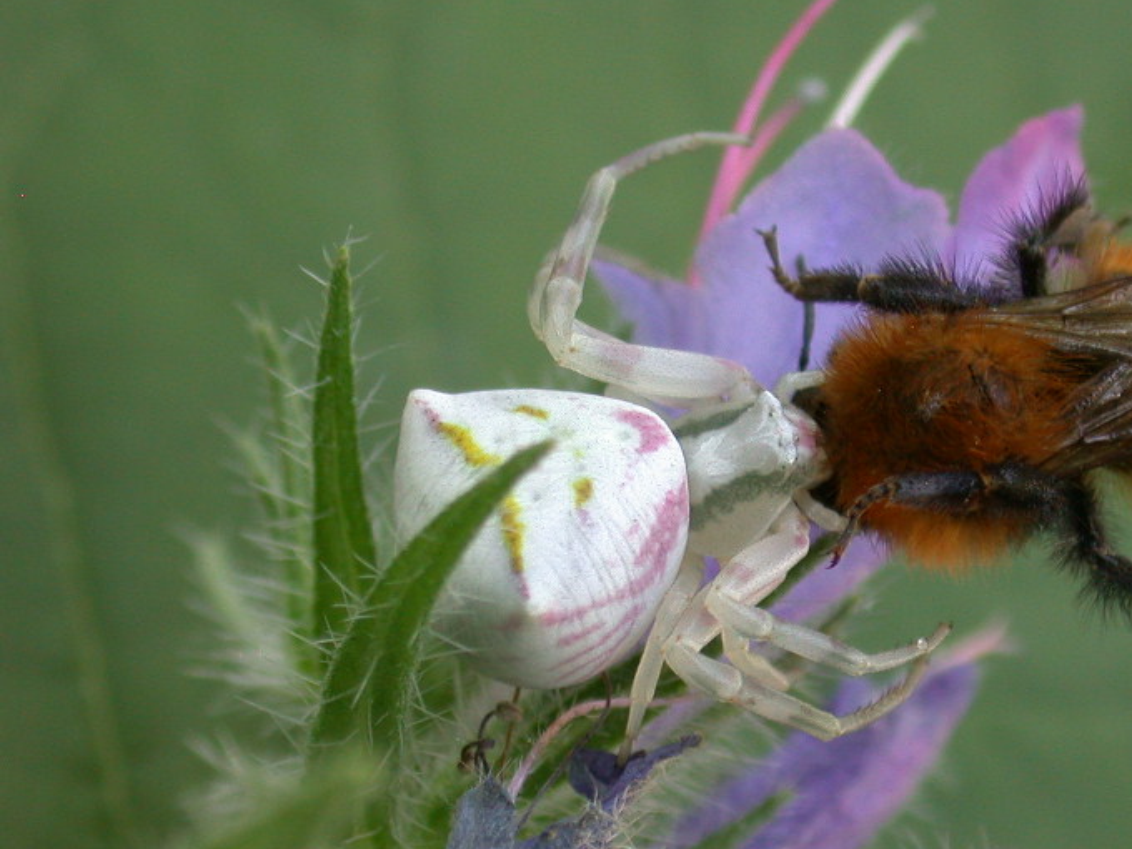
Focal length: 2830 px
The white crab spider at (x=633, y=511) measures 1 cm across.
